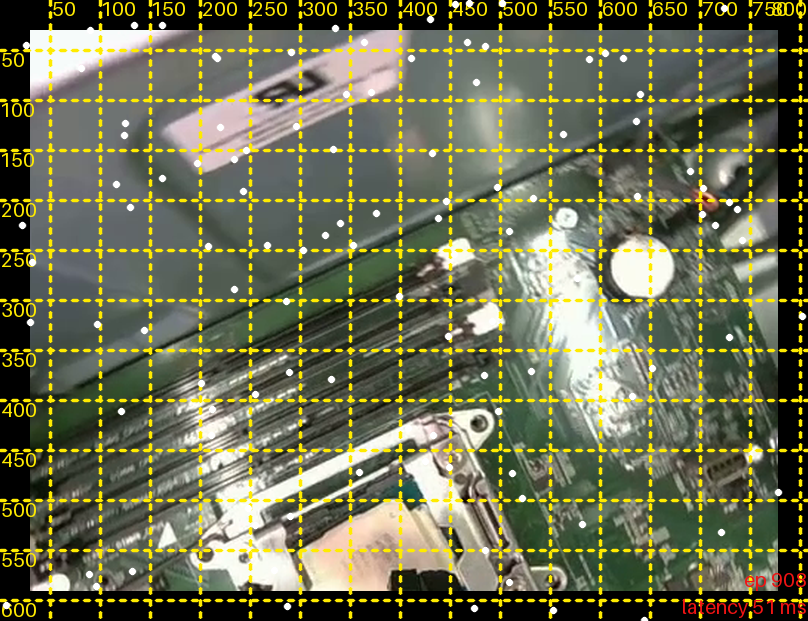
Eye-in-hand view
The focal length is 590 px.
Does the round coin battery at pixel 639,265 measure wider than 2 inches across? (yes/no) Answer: No.
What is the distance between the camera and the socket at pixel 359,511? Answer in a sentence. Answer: It's roughly 7.0 inches from the lens.
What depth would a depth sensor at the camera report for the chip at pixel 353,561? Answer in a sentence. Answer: Its depth is about 6.9 inches.
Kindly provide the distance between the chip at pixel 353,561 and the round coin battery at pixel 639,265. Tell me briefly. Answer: Best guess: 4.9 inches.
